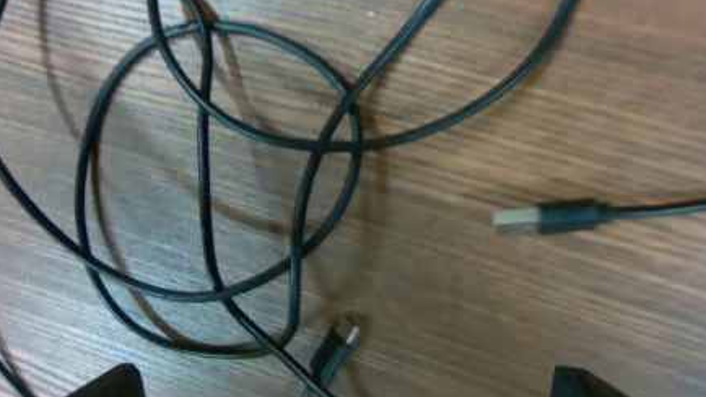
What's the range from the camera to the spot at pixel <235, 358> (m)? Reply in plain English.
The spot at pixel <235, 358> lies at roughly 0.197 m from the camera.

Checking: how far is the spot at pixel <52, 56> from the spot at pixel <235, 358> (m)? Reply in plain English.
The straight-line distance between the spot at pixel <52, 56> and the spot at pixel <235, 358> is 0.131 m.

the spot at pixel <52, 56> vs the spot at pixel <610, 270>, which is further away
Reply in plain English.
In this photo, of the spot at pixel <52, 56> and the spot at pixel <610, 270>, the more distant one is the spot at pixel <52, 56>.

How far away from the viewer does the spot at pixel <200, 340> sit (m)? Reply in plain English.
The spot at pixel <200, 340> is at a depth of 0.201 m.

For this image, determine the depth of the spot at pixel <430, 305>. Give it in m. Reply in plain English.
The distance from the camera to the spot at pixel <430, 305> is 0.176 m.

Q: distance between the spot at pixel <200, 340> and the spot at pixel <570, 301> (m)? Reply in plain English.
Measured in 3D, the distance from the spot at pixel <200, 340> to the spot at pixel <570, 301> is 0.133 m.

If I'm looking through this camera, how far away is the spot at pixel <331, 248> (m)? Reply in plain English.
The spot at pixel <331, 248> sits 0.181 m from the camera.

